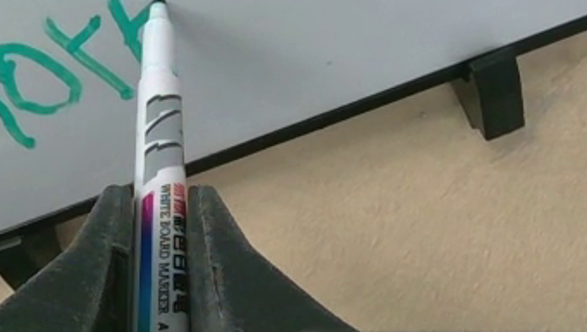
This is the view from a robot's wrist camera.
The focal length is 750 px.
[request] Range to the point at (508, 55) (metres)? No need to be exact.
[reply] 0.23 metres
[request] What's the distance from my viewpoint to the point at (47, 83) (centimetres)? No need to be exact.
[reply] 20 centimetres
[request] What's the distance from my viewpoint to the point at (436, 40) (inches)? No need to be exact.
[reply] 9 inches
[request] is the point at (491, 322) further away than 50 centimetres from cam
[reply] nope
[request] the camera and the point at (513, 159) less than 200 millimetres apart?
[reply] nope
